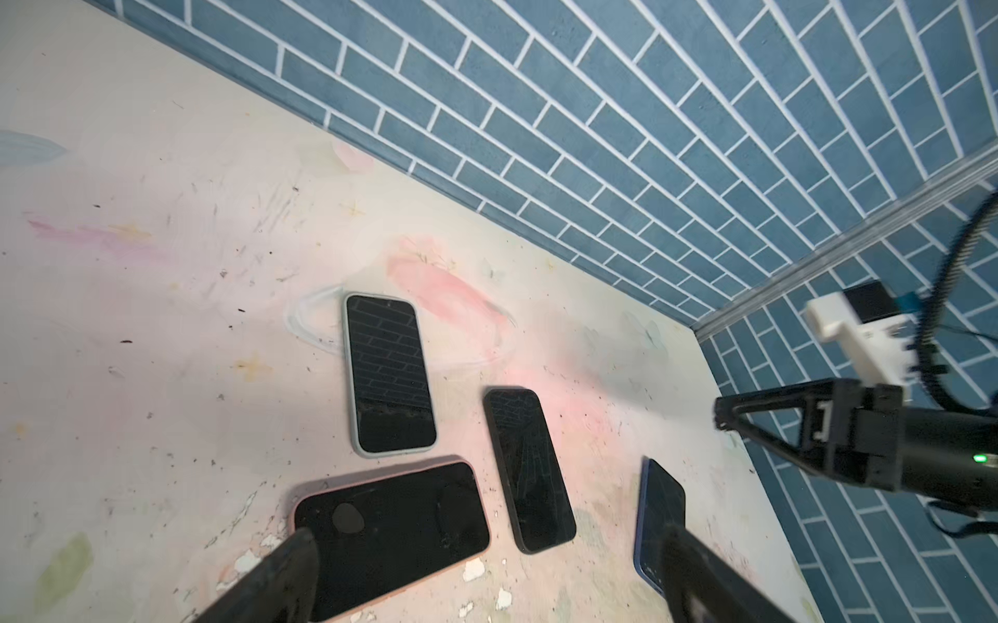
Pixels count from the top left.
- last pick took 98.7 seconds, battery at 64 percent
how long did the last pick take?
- the last pick took 98.7 seconds.
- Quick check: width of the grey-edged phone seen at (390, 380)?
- Side to side, the width of the grey-edged phone seen at (390, 380) is about 7.2 cm.
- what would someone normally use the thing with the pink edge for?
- calls, messages and apps
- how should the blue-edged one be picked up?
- grip it gently by its edges
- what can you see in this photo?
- there are four phones on a paint-stained white surface, a black robot arm with a gripper, and blue brick-patterned walls.
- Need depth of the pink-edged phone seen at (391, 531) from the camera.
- Measured from the camera, the pink-edged phone seen at (391, 531) is 25.7 cm away.
